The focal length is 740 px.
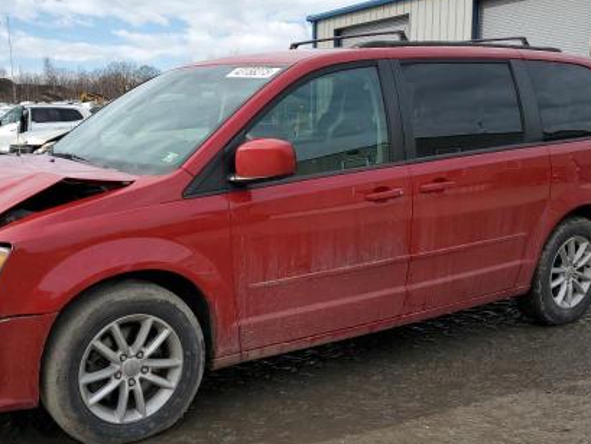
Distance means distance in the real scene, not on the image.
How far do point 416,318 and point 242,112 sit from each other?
161cm

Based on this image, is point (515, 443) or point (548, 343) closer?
point (515, 443)

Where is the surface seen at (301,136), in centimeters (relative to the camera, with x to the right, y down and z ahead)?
(3, -43, 379)

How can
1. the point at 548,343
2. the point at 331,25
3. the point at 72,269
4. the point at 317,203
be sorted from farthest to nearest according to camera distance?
the point at 331,25 → the point at 548,343 → the point at 317,203 → the point at 72,269

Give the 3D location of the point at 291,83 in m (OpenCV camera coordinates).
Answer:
(-0.03, -0.70, 3.80)

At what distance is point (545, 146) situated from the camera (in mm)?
4845

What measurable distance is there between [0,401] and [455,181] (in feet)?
8.86

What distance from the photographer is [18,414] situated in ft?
11.6

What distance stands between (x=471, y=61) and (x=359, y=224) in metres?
1.44

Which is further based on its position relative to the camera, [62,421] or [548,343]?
[548,343]

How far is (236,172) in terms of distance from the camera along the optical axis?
3469 millimetres

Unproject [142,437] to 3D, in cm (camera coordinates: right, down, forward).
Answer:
(-70, 98, 327)

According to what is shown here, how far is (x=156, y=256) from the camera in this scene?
127 inches

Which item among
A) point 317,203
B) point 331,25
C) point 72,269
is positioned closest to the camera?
point 72,269

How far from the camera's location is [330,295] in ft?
12.6

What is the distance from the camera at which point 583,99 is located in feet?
17.1

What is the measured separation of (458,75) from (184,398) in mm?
2517

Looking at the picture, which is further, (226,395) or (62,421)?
(226,395)

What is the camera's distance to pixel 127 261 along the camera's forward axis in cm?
314

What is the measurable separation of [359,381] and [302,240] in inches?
38.1

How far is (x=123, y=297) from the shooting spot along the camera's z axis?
10.3 feet

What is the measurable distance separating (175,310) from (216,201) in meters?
0.54

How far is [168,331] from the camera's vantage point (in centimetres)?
330
